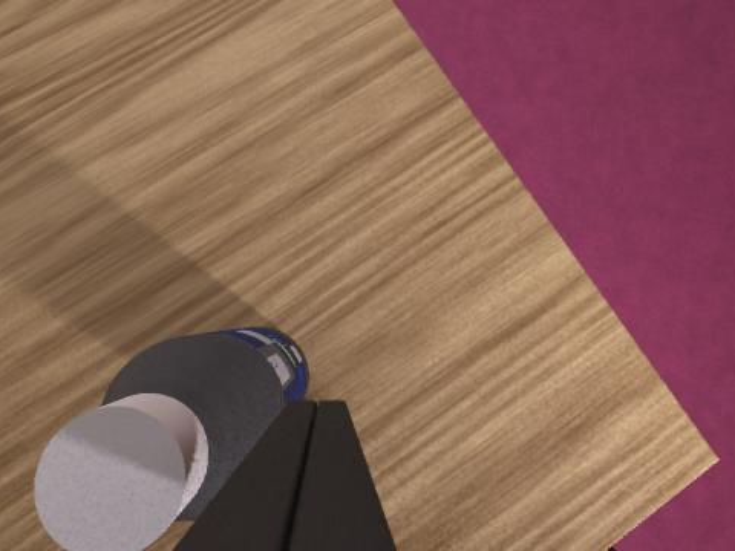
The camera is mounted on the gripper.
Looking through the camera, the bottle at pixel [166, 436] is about 0.078 meters away.
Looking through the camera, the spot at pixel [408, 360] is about 0.207 meters away.
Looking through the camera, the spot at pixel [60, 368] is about 0.197 meters away.
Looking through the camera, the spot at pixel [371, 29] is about 0.226 meters away.
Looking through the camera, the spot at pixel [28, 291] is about 0.200 meters away.
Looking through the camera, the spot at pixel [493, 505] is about 0.201 meters away.
